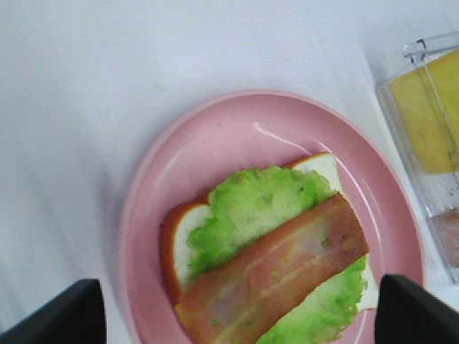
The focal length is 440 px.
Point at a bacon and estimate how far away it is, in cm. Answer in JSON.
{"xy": [236, 301], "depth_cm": 23.2}
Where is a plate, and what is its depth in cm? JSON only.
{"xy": [240, 130], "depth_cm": 27.9}
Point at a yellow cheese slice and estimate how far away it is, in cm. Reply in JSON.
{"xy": [458, 79], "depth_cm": 29.7}
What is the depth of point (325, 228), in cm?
26.4
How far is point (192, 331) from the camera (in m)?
0.224
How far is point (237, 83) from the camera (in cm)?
29.7
